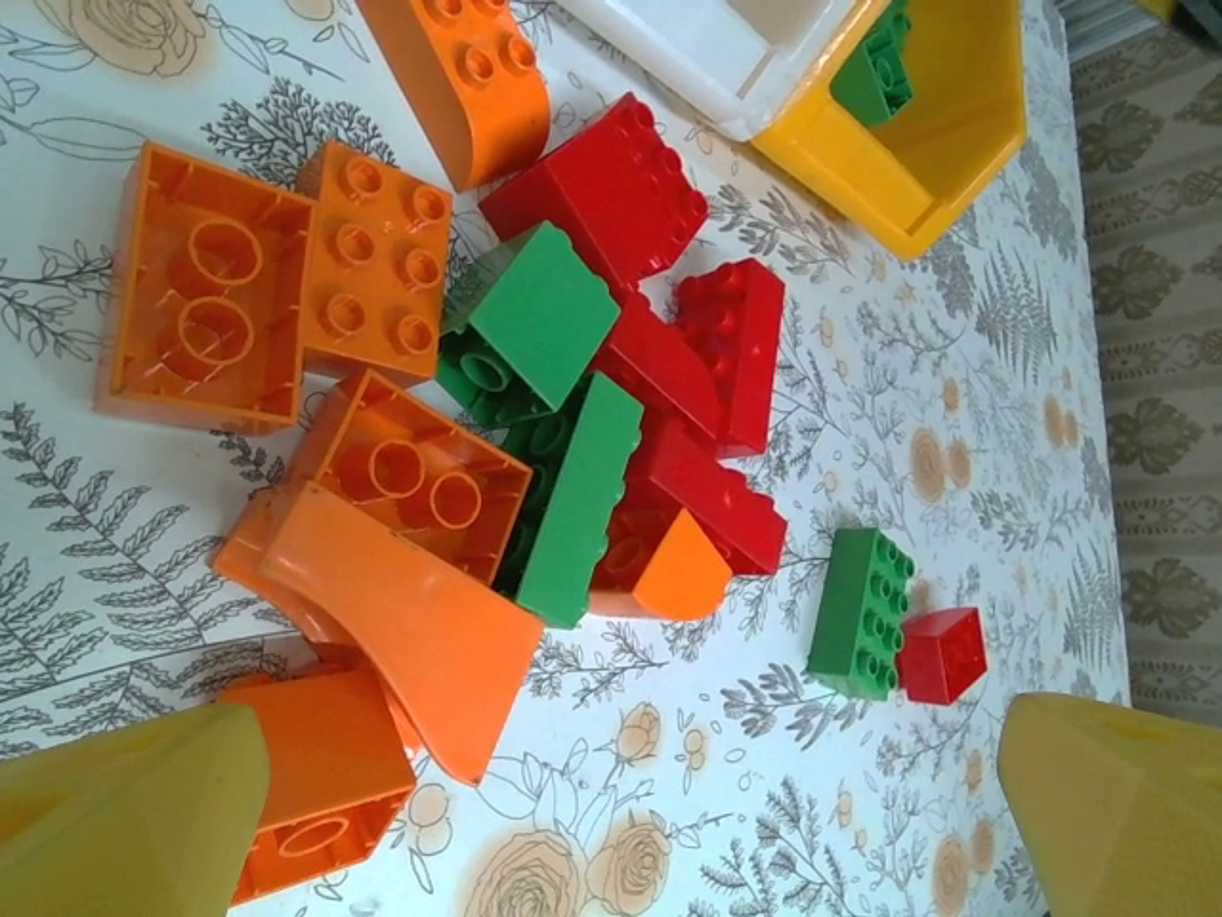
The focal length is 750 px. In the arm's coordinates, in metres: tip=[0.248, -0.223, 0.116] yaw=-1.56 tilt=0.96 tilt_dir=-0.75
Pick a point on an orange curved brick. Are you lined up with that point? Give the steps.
Orange curved brick: pixel (461, 58)
Going straight down, the gripper lands at: (345, 682)
Offset right in the picture ≈ 0.018 m
Offset up in the picture ≈ 0.150 m
Picture right, in the arm's axes = (cos(yaw), sin(yaw)) = (cos(-1.56), sin(-1.56)) = (0.011, -1.000)
Picture up, in the arm's axes = (-sin(yaw), cos(yaw)) = (1.000, 0.011)
Move = offset right × picture right + offset up × picture up = 0.018 × (0.011, -1.000) + 0.150 × (1.000, 0.011) = (0.150, -0.016) m
Goal = tip + move = (0.248, -0.223) + (0.150, -0.016) = (0.398, -0.239) m
Length of the move = √(0.150² + (-0.016)²) = 0.151 m
Lined up (within 0.02 m)? 0.151 ≥ 0.02, so no
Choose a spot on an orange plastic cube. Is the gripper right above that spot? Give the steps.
Orange plastic cube: pixel (201, 352)
Going straight down, the gripper lands at: (345, 682)
Offset right in the picture ≈ -0.032 m
Offset up in the picture ≈ 0.063 m
Picture right, in the arm's axes = (cos(yaw), sin(yaw)) = (cos(-1.56), sin(-1.56)) = (0.011, -1.000)
Picture up, in the arm's axes = (-sin(yaw), cos(yaw)) = (1.000, 0.011)
Move = offset right × picture right + offset up × picture up = -0.032 × (0.011, -1.000) + 0.063 × (1.000, 0.011) = (0.063, 0.033) m
Goal = tip + move = (0.248, -0.223) + (0.063, 0.033) = (0.311, -0.190) m
Length of the move = √(0.063² + 0.033²) = 0.071 m
Lined up (within 0.02 m)? 0.071 ≥ 0.02, so no
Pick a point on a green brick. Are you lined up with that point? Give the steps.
Green brick: pixel (860, 639)
Going straight down, the gripper lands at: (345, 682)
Offset right in the picture ≈ 0.205 m
Offset up in the picture ≈ -0.001 m
Picture right, in the arm's axes = (cos(yaw), sin(yaw)) = (cos(-1.56), sin(-1.56)) = (0.011, -1.000)
Picture up, in the arm's axes = (-sin(yaw), cos(yaw)) = (1.000, 0.011)
Move = offset right × picture right + offset up × picture up = 0.205 × (0.011, -1.000) + (-0.001) × (1.000, 0.011) = (0.001, -0.205) m
Goal = tip + move = (0.248, -0.223) + (0.001, -0.205) = (0.249, -0.428) m
Length of the move = √(0.001² + (-0.205)²) = 0.205 m
Lined up (within 0.02 m)? 0.205 ≥ 0.02, so no
